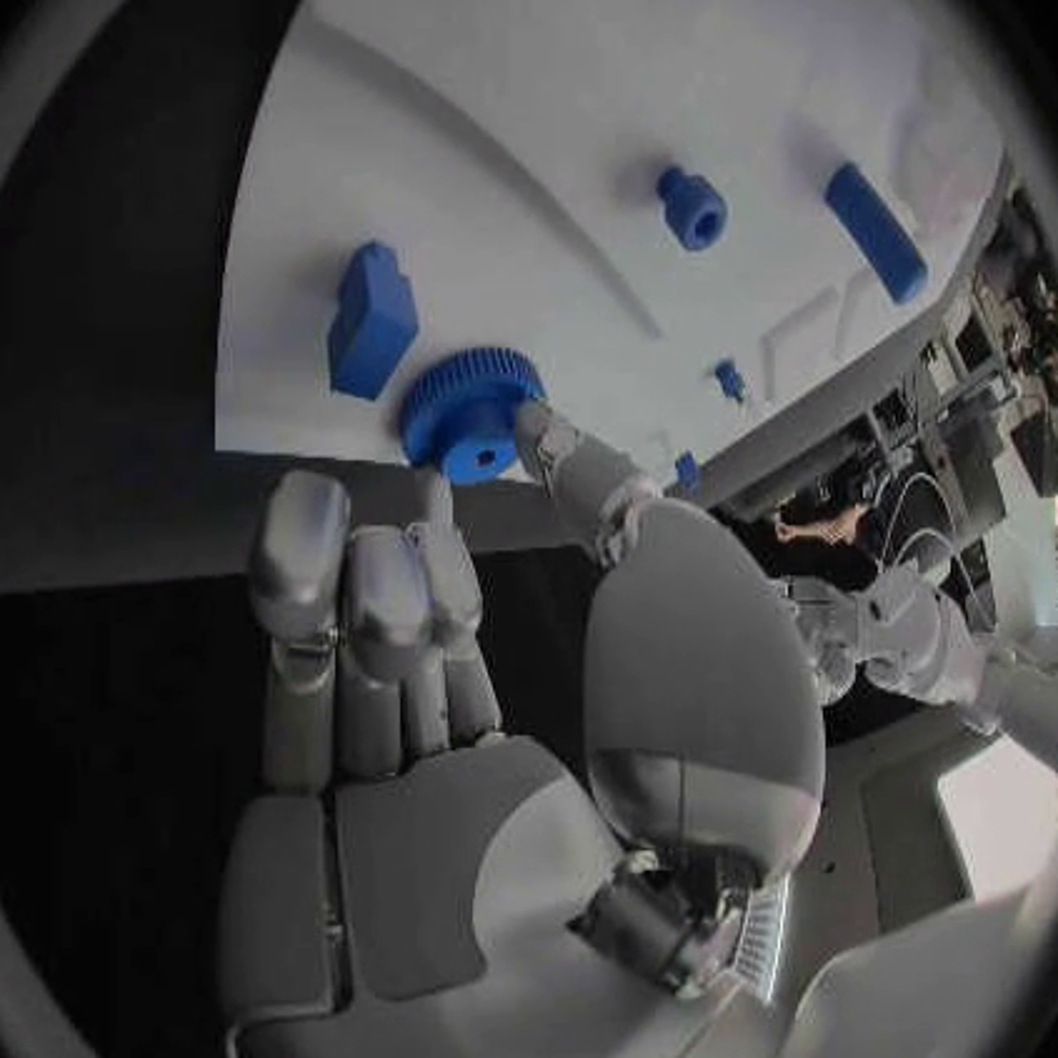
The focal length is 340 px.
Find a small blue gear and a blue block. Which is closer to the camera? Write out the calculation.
Small blue gear: pixel (458, 416), depth ≈ 11.9 cm
Blue block: pixel (376, 323), depth ≈ 5.9 cm
Depths: 5.9 < 11.9
Answer: blue block
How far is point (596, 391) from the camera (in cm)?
15.6
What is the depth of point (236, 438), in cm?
9.9
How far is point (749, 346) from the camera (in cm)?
15.1
